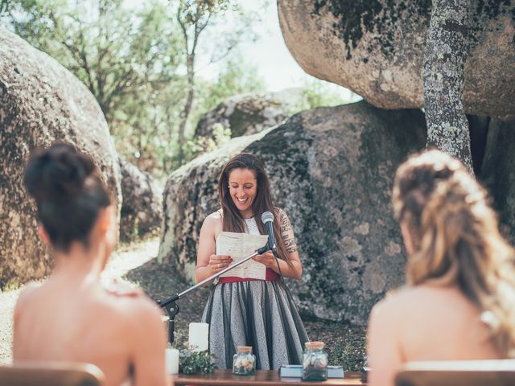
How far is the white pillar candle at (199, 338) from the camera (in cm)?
402.0
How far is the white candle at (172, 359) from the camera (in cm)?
379.1
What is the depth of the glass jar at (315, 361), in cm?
357.2
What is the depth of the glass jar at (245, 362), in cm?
376.0
